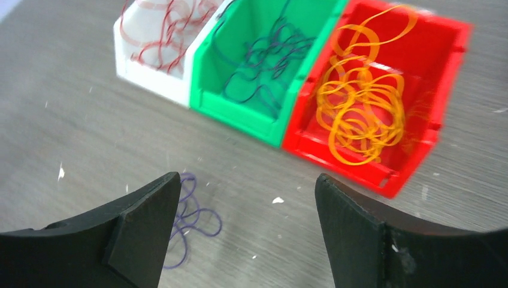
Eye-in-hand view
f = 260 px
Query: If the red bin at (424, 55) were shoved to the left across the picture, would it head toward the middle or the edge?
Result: the middle
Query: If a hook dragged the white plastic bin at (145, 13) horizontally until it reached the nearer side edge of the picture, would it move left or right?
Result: left
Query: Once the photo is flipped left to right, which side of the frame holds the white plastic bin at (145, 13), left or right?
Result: right
